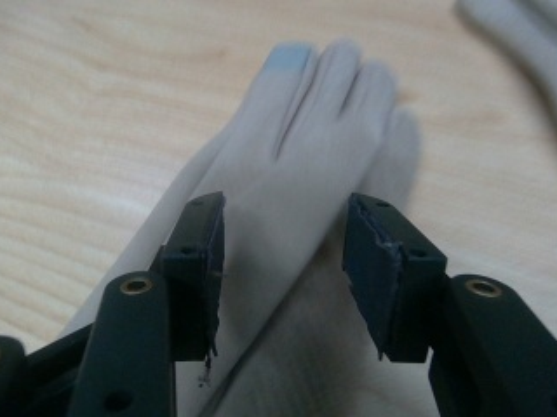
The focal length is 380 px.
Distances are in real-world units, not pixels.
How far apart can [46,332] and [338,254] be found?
96mm

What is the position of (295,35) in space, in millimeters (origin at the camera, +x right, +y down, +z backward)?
(8, -90, -197)

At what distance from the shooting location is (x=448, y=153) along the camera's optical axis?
157mm

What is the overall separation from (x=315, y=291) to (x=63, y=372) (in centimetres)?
6.3

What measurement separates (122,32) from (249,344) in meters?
0.184

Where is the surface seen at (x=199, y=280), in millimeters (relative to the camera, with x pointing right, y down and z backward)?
(-15, 14, -71)

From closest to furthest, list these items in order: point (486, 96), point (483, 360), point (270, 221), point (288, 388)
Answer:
point (483, 360) → point (288, 388) → point (270, 221) → point (486, 96)

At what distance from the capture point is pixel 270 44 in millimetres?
194

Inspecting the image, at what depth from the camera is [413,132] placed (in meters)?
0.160

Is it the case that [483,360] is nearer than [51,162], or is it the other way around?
[483,360]

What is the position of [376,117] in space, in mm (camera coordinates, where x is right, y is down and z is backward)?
(35, -33, -140)

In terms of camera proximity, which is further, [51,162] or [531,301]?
[51,162]

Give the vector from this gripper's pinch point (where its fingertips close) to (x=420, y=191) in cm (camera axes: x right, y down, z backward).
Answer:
(5.2, -1.3, -3.1)

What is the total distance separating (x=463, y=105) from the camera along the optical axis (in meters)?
0.171

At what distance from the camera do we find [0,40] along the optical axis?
0.195m

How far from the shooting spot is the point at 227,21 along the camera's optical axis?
0.204 metres

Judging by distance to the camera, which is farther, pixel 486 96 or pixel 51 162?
pixel 486 96

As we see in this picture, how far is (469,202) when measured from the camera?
14.5 centimetres

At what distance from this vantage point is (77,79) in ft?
0.589

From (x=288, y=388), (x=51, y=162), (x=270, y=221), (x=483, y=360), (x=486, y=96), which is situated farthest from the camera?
(x=486, y=96)

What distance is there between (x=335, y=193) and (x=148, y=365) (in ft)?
0.260

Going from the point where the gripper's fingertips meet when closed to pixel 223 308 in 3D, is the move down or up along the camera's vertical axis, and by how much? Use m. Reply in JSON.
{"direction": "down", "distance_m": 0.020}

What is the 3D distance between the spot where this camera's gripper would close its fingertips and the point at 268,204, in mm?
8

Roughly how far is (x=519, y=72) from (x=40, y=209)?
217 millimetres

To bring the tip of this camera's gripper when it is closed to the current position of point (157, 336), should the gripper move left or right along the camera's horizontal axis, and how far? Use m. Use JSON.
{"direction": "left", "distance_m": 0.018}

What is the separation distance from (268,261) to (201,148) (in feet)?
0.231

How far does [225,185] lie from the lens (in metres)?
0.125
